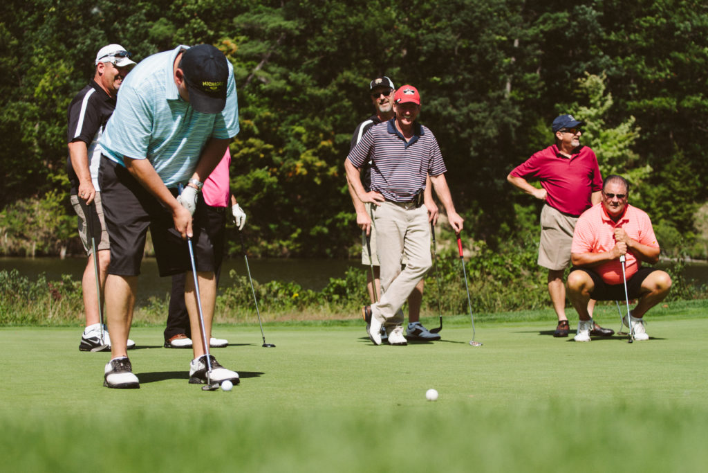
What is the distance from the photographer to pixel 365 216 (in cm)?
1516

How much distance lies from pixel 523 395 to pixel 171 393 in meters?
1.64

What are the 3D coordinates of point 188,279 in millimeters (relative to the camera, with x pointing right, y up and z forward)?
(-876, -227, 9734)

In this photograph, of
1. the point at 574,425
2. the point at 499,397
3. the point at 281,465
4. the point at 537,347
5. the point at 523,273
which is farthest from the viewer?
the point at 523,273

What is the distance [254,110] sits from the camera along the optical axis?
79812 millimetres

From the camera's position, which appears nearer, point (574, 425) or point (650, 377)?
point (574, 425)

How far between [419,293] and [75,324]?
6.70m

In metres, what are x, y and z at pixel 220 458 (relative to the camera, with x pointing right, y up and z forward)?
(-0.39, -0.64, 5.31)

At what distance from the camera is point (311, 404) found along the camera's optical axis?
7629 mm

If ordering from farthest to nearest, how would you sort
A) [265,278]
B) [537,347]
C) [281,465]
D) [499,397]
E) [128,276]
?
[265,278] → [537,347] → [128,276] → [499,397] → [281,465]

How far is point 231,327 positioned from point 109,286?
11.5 meters

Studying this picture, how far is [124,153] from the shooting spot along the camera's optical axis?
9047 millimetres

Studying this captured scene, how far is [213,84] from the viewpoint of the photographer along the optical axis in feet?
28.4

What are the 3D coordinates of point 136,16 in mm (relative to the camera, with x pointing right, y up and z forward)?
(-9294, 9368, 78625)

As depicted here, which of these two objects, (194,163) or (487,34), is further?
(487,34)

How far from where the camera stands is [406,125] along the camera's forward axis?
15.1 meters

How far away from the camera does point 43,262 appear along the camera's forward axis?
6444cm

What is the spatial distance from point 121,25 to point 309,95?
8.83 meters

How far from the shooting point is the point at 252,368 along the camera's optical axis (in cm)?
1070

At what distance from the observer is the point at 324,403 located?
7.70m

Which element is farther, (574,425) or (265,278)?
(265,278)

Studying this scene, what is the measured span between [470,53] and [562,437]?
7445 centimetres

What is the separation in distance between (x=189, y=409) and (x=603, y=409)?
1647 millimetres
